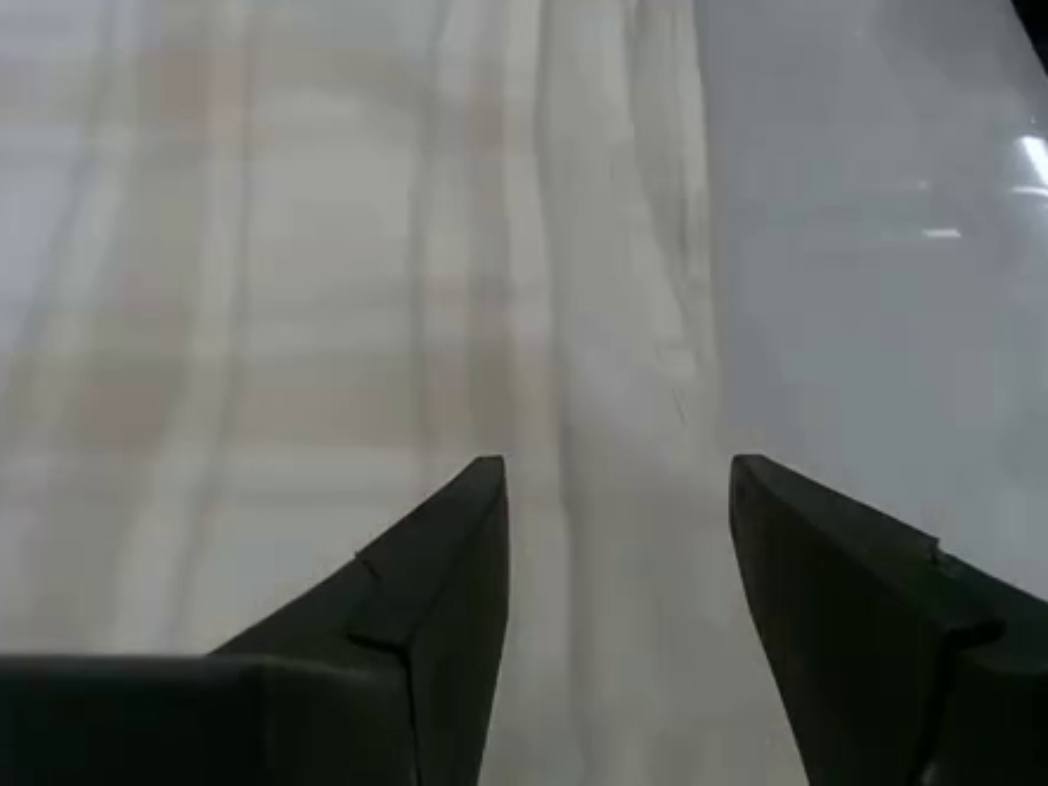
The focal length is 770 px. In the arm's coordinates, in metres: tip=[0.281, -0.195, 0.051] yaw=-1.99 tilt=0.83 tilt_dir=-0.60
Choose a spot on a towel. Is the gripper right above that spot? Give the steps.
Towel: pixel (209, 290)
Spot straight below the gripper: (545, 581)
Gap right in the picture ≈ -0.077 m
Gap up in the picture ≈ 0.063 m
Picture right, in the arm's axes = (cos(yaw), sin(yaw)) = (cos(-1.99), sin(-1.99)) = (-0.407, -0.913)
Picture up, in the arm's axes = (-sin(yaw), cos(yaw)) = (0.913, -0.407)
Move = gap right * picture right + gap up * picture up = -0.077 * (-0.407, -0.913) + 0.063 * (0.913, -0.407) = (0.089, 0.045) m
Target = tip + move = (0.281, -0.195) + (0.089, 0.045) = (0.370, -0.150) m
Distance to move = sqrt(0.089^2 + 0.045^2) = 0.100 m
Lined up (within 0.02 m)? 0.100 >= 0.02, so no
